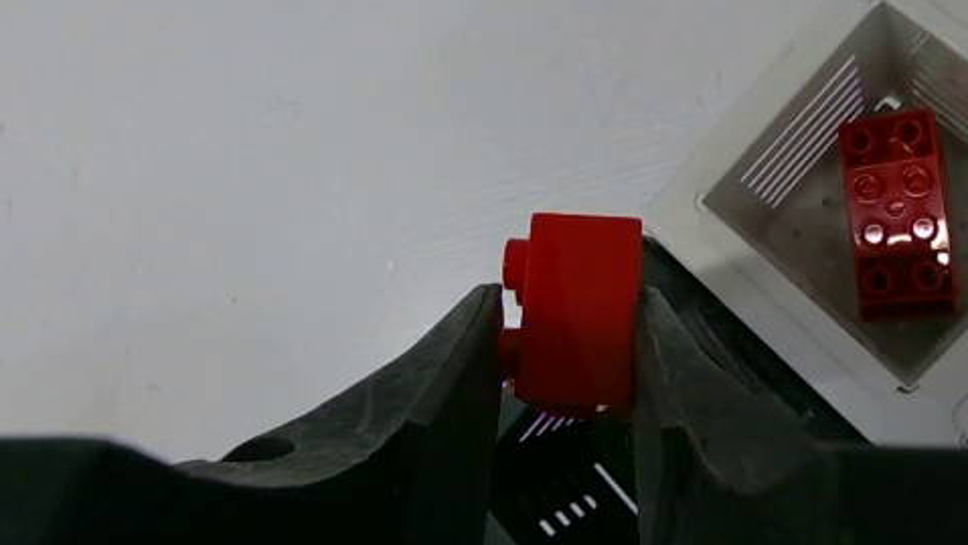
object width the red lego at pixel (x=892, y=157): 1.2 in
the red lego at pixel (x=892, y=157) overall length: 2.7 in
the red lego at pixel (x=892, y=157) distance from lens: 10.6 in
